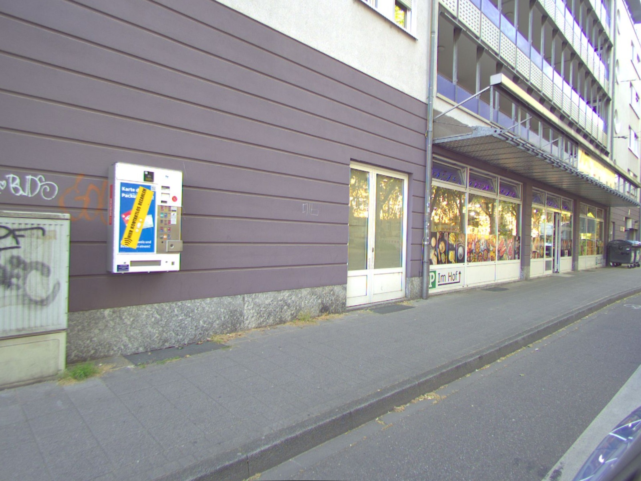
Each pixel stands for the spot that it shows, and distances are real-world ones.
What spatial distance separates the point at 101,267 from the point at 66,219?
1.85 feet

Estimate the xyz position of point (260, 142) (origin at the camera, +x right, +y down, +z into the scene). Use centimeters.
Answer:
(-80, -124, 521)

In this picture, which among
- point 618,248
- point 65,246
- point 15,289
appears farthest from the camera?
point 618,248

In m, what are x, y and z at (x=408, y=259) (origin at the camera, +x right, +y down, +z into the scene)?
(1.76, 0.37, 8.08)

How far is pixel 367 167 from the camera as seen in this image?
7080mm

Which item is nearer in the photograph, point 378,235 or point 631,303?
point 378,235

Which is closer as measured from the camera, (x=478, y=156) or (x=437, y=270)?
(x=437, y=270)

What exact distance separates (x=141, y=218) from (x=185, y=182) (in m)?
0.77

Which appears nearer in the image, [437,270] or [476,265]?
[437,270]

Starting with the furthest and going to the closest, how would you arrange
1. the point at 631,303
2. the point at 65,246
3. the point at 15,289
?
the point at 631,303 → the point at 65,246 → the point at 15,289

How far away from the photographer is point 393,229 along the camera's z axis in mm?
7803

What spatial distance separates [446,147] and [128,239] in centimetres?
715

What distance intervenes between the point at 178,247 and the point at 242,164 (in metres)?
1.45

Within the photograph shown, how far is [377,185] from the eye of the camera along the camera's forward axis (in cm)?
734

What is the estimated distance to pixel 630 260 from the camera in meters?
21.2

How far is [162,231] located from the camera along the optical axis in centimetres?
401

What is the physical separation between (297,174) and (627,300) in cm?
964

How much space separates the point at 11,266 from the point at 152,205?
50.4 inches

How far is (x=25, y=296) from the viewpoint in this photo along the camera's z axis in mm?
3145

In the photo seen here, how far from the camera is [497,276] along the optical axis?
11.4 m

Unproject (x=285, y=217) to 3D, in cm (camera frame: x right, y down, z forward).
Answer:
(-49, -31, 561)

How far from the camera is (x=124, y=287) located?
4008mm

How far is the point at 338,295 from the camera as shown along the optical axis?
21.1 feet
